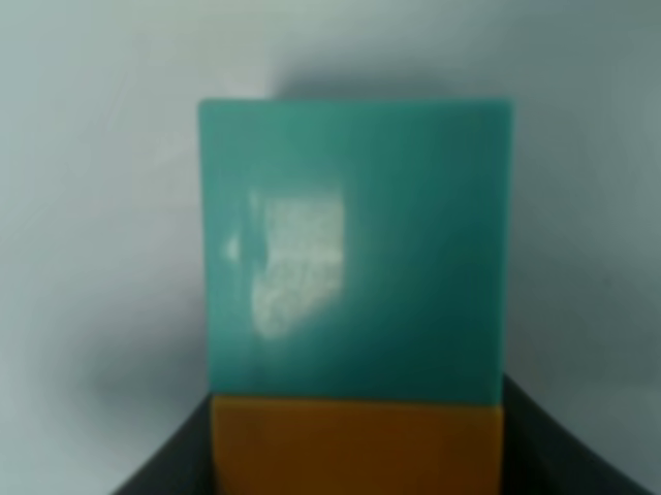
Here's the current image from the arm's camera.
Check whether the distance from the camera to the teal block at x=357, y=249 is below 4.2 centimetres. (yes/no)
=> no
Is the spot at x=113, y=267 nearer than 7 centimetres to the camera or not? (yes/no)
=> no
checking depth order, the spot at x=545, y=269 or the spot at x=259, y=178 nearer the camera?
=> the spot at x=259, y=178
What's the camera depth reading for the spot at x=404, y=250?
=> 8.9 centimetres
How far into the scene is the spot at x=565, y=116, counting from the camera?
=> 11.2 centimetres
